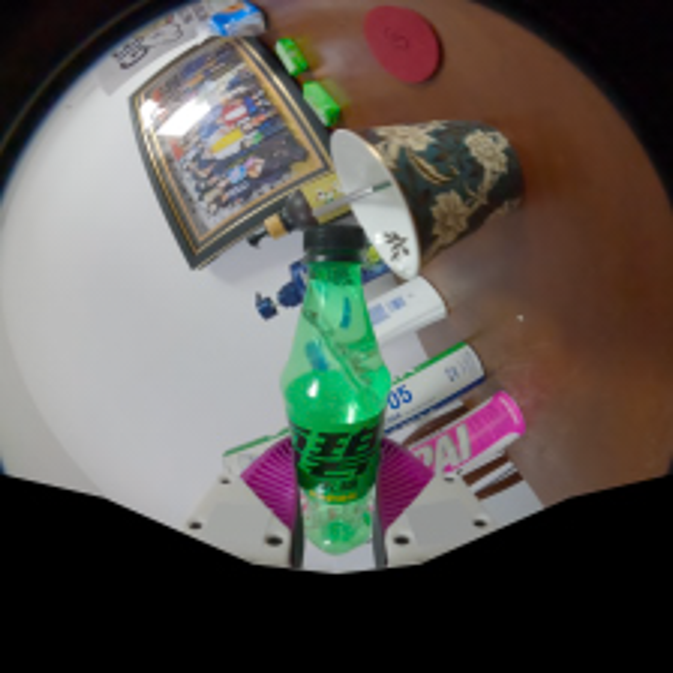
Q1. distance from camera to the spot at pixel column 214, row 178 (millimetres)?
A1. 392 millimetres.

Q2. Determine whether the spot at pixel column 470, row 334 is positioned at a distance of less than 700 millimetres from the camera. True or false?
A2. True.

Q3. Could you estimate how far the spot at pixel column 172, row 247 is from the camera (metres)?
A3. 0.476 metres.

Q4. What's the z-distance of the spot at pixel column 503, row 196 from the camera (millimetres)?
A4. 108 millimetres.

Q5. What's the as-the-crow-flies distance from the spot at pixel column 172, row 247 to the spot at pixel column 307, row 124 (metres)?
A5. 0.381 metres.

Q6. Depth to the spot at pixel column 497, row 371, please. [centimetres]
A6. 27.0 centimetres.

